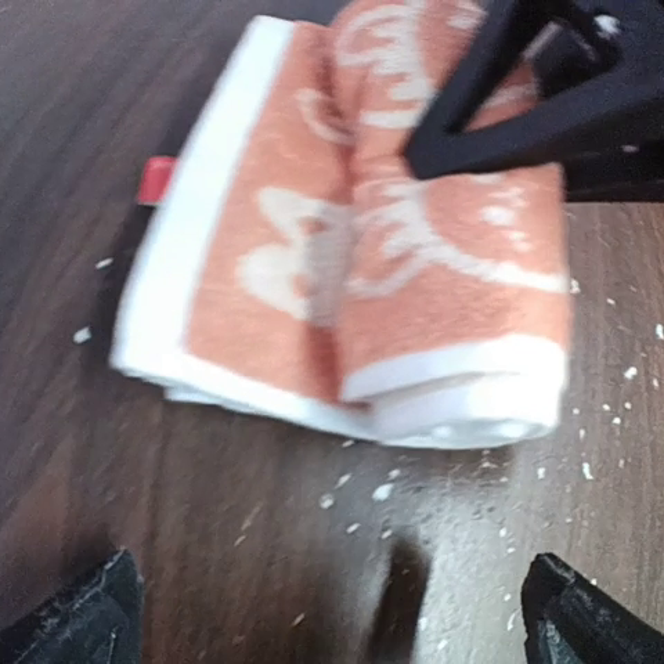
To center the small red tag on the tool axis, the gripper moves 5cm to the left and 8cm up.
Aiming the tool tip at the orange towel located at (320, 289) without moving forward requires 0cm to the left and 5cm up.
The remaining forward travel before the fingers are even with the small red tag is 7cm.
The forward offset of the orange towel from the gripper's fingertips along the gripper's axis is 4cm.
